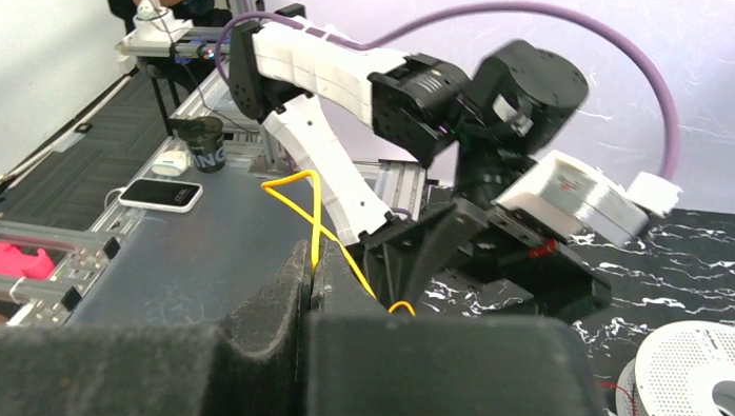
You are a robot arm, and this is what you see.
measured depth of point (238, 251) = 761mm.
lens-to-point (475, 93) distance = 332mm.
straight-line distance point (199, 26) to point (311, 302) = 1461mm.
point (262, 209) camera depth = 834mm.
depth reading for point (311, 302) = 93mm.
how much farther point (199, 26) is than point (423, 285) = 1047mm.
